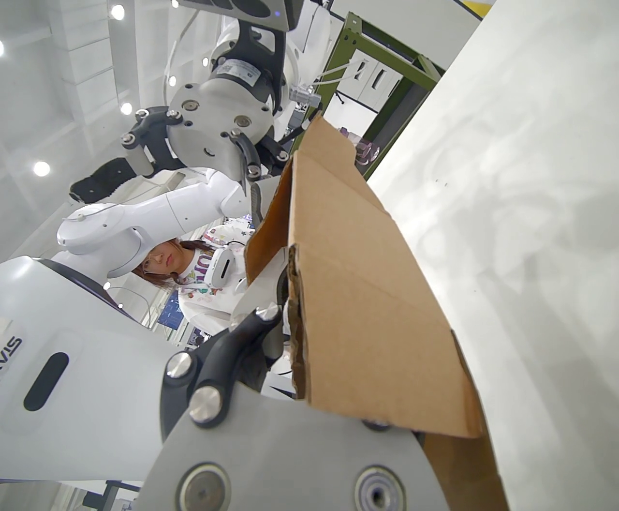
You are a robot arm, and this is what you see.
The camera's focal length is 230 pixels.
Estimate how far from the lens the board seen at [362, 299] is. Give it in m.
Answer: 0.074 m
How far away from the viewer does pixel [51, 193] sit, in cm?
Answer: 360.6 cm
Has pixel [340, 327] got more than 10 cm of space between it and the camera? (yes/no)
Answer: No
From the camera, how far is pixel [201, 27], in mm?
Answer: 4788 mm
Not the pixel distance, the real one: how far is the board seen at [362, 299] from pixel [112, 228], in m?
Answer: 0.493 m
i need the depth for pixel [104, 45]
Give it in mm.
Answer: 3434 mm
